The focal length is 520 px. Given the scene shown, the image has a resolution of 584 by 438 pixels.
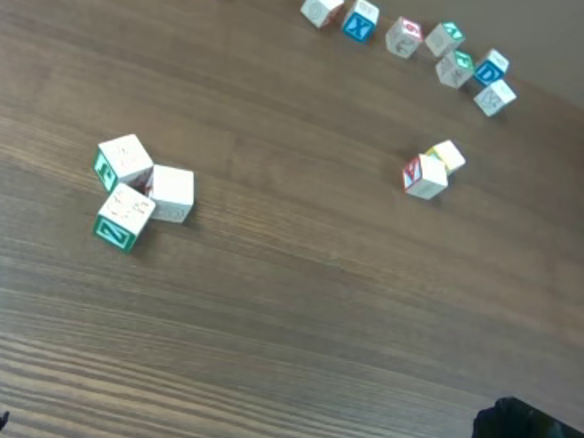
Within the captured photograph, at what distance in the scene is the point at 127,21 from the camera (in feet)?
1.530

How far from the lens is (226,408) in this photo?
343mm

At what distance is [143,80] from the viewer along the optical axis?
44.2cm

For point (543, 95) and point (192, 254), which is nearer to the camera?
point (192, 254)

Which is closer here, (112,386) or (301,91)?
(112,386)

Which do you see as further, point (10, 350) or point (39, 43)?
point (39, 43)

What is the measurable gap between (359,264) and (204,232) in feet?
0.469

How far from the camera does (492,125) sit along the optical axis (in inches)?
26.31

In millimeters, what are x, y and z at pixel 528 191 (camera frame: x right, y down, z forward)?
(275, -32, 639)

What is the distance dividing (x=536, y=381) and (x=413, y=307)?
0.465ft

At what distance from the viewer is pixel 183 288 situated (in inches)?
14.53

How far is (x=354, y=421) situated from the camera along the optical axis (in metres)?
0.386

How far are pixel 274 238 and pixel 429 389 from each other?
0.177 m

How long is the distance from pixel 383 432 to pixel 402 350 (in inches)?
2.84

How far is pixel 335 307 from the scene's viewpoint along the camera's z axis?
0.426 m

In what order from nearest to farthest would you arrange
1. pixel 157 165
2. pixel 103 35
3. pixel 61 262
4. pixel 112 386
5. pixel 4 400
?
pixel 4 400 < pixel 112 386 < pixel 61 262 < pixel 157 165 < pixel 103 35

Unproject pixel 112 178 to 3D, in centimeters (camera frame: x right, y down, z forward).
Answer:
(-12.8, -2.9, 36.1)

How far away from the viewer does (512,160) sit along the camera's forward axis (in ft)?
2.141

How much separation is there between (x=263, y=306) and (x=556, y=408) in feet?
0.983

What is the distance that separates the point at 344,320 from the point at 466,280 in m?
0.155

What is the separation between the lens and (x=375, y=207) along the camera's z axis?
1.652 ft

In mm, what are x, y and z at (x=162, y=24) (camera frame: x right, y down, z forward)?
(-123, -183, 485)

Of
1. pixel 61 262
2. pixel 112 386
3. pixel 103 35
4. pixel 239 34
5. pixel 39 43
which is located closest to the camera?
pixel 112 386
